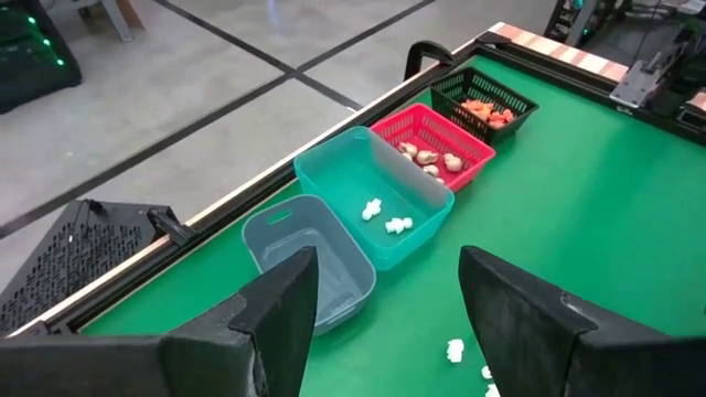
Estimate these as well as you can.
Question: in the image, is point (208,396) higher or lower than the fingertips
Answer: Lower

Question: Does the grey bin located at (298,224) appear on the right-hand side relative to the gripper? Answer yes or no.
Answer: No

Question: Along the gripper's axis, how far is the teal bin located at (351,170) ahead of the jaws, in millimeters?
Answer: 433mm

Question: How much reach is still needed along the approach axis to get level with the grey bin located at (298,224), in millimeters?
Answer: 326mm

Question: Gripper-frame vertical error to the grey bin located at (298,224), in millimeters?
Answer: Down: 128mm

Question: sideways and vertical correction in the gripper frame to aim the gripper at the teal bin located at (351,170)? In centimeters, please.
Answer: Left: 2.0cm / down: 8.5cm

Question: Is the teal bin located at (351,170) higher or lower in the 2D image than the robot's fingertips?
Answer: Higher

